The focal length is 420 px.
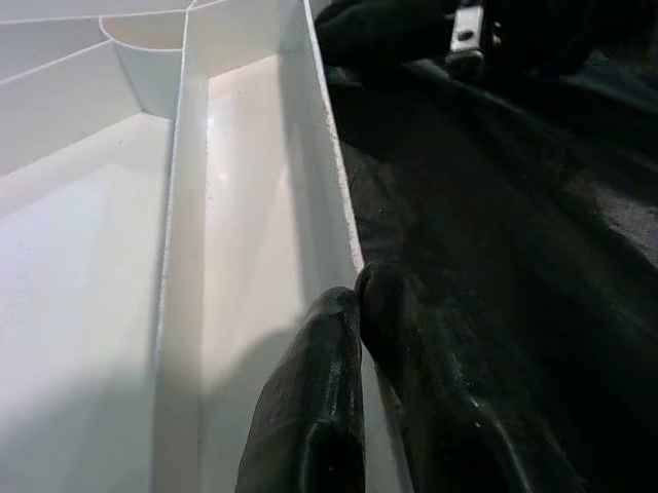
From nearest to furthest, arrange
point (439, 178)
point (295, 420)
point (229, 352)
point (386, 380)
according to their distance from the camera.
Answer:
point (295, 420), point (386, 380), point (229, 352), point (439, 178)

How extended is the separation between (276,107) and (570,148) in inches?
5.62

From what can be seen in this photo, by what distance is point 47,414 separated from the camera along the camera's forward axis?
0.120 meters

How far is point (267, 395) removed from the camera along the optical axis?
0.069 meters

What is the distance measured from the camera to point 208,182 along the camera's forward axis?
176 mm

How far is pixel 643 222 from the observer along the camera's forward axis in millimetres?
171

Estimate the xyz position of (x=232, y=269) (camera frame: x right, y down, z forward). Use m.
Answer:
(-0.036, 0.008, 0.149)

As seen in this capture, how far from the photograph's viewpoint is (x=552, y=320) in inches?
5.88

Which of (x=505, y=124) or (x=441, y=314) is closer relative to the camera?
(x=441, y=314)

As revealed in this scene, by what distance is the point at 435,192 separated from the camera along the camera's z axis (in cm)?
18.3

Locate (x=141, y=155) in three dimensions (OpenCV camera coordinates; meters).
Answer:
(-0.089, -0.042, 0.192)

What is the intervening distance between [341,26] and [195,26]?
7.2 centimetres

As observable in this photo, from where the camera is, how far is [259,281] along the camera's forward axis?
0.478 ft

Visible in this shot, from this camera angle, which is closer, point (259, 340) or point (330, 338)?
point (330, 338)

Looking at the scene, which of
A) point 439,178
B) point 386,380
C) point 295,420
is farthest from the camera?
point 439,178

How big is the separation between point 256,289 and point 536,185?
0.130 metres

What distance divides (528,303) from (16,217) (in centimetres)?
20.4

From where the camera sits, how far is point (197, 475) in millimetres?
107

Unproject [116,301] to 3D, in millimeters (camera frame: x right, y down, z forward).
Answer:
(-76, 19, 145)

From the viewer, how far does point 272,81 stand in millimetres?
219

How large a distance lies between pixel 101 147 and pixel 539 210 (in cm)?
19.8

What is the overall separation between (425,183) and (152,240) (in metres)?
0.116

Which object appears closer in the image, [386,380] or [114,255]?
[386,380]
